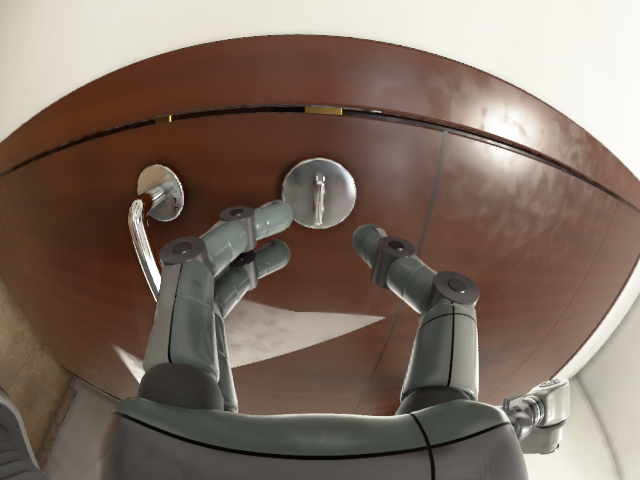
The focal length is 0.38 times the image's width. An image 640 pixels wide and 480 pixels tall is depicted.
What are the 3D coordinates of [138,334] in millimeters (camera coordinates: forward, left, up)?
(305, 305, -159)

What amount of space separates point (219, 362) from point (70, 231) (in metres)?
0.350

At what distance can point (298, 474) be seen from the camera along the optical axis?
0.019 metres

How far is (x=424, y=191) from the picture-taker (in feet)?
0.629

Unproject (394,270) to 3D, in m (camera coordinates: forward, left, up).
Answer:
(0.097, -0.031, -0.013)

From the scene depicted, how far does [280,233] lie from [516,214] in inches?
9.78

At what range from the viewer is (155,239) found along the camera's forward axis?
214mm

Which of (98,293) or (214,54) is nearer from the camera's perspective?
(214,54)

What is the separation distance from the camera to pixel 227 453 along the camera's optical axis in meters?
0.021

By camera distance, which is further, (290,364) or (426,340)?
(290,364)

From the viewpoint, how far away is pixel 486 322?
286mm

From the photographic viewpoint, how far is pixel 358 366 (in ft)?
1.056

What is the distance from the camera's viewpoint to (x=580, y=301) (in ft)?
0.963

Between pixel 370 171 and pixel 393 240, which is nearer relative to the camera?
pixel 393 240

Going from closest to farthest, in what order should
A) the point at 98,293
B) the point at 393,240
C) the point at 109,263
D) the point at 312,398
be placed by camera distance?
1. the point at 393,240
2. the point at 109,263
3. the point at 98,293
4. the point at 312,398

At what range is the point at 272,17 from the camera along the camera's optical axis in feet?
0.400

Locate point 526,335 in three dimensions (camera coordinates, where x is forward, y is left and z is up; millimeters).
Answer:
(322, -401, -185)

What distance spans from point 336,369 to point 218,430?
0.344 m

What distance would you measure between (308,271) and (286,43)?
0.198 m

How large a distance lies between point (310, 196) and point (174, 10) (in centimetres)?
20.7

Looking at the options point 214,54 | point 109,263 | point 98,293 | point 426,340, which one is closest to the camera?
point 426,340

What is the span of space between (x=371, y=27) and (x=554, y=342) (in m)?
0.734

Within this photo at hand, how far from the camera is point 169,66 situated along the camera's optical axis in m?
0.131
